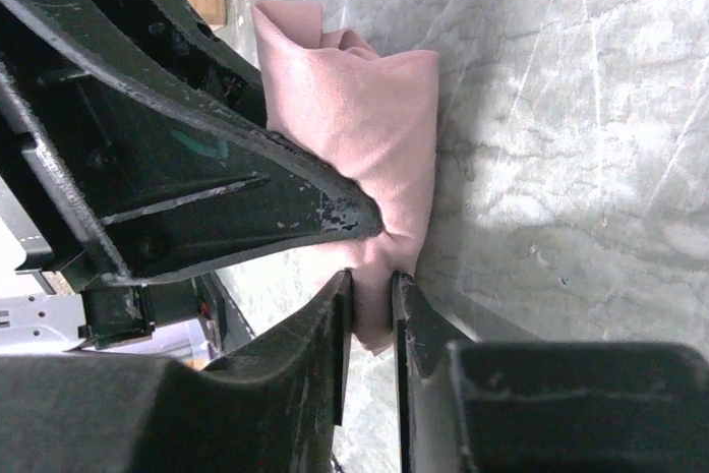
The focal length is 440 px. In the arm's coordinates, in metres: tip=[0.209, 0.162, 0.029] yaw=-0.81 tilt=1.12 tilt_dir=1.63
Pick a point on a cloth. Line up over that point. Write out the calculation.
Cloth: at (350, 99)
Spot straight below the gripper: (375, 282)
Offset right in the picture ≈ 0.013 m (measured in the arm's xy plane; from this camera angle, the point appears left of the landing spot)
Offset up in the picture ≈ 0.059 m
Picture right, in the arm's axes = (cos(yaw), sin(yaw)) = (cos(-0.81), sin(-0.81)) = (0.689, -0.724)
Picture up, in the arm's axes = (-sin(yaw), cos(yaw)) = (0.724, 0.689)
Move = offset right × picture right + offset up × picture up = 0.013 × (0.689, -0.724) + 0.059 × (0.724, 0.689) = (0.052, 0.031) m
Goal = tip + move = (0.209, 0.162) + (0.052, 0.031) = (0.261, 0.193) m
Length of the move = √(0.052² + 0.031²) = 0.061 m
Already lined up (within 0.02 m)? 0.061 ≥ 0.02, so no
